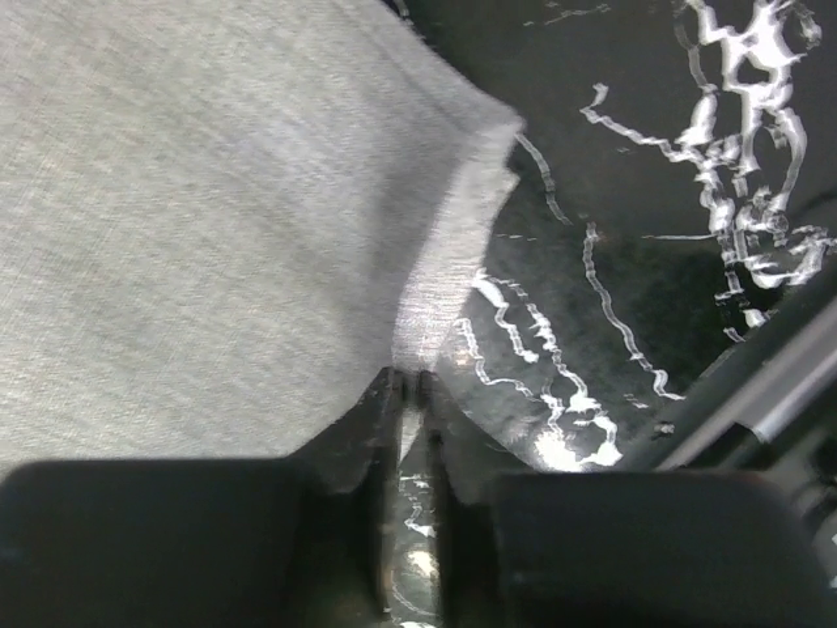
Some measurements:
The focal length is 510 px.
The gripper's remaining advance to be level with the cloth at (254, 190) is 4 centimetres.
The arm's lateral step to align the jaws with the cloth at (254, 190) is 5 centimetres to the left.
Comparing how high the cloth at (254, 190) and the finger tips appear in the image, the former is higher.
